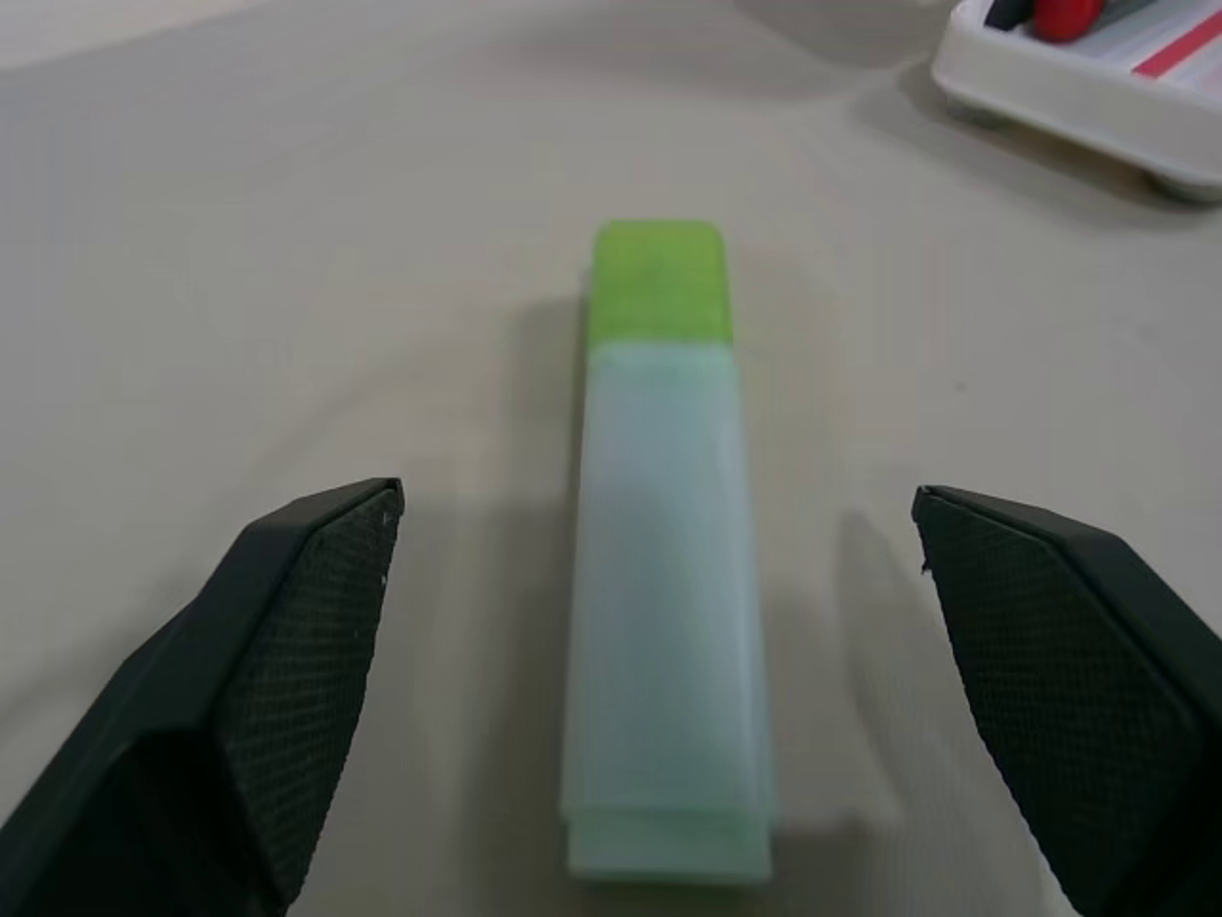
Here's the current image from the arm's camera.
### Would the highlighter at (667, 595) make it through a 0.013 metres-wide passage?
Nope.

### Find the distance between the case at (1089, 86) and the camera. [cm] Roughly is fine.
17

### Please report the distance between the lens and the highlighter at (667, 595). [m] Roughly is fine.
0.09

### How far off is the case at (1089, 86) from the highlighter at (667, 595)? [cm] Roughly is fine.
16

